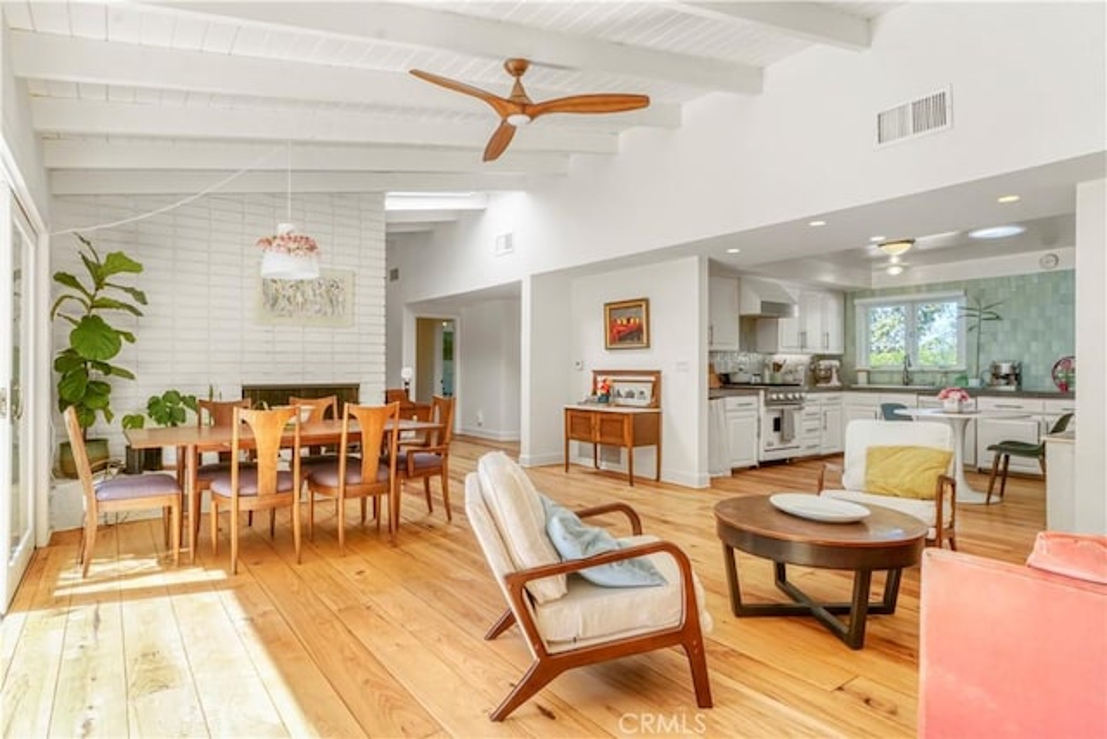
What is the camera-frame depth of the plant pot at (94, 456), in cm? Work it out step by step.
Edge pixels: (57, 457), (109, 457)
Actual size across the view ≈ 40.1 cm
Size in the image = 109 - 57 = 52 px
Focal length ≈ 610 px
Depth = focal length · actual size / size in the image = 610 · 40.1 / 52 = 470.4 cm
